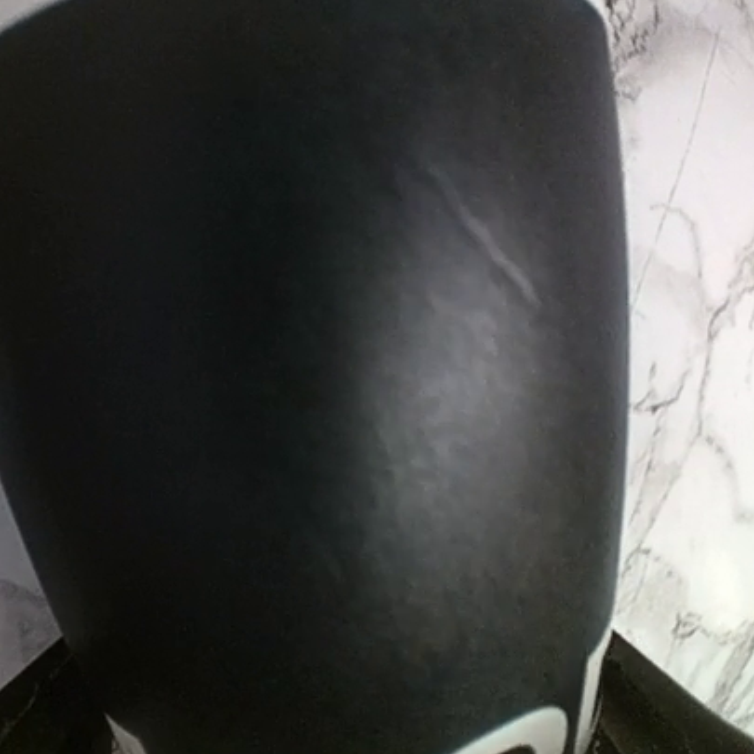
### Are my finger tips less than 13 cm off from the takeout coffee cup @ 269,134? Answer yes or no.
yes

